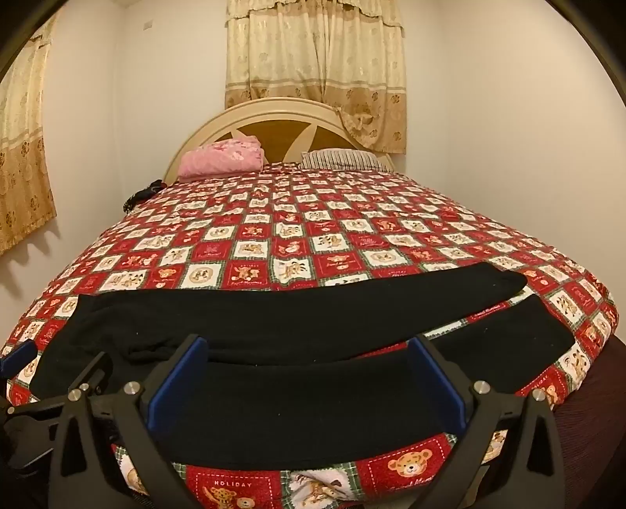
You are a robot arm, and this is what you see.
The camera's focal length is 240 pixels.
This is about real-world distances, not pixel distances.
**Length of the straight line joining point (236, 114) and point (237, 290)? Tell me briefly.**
The distance from point (236, 114) to point (237, 290) is 173.4 cm.

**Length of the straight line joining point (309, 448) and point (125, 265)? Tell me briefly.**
The distance from point (309, 448) to point (125, 265) is 52.4 cm.

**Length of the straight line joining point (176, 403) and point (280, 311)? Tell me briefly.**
The distance from point (176, 403) to point (280, 311) is 21.8 cm.

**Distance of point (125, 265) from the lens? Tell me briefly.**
Point (125, 265) sits 43.4 cm from the camera.

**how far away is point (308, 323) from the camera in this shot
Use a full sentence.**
In this image, the depth of point (308, 323) is roughly 27.6 cm.

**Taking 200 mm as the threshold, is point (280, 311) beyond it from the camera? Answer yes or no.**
Yes.

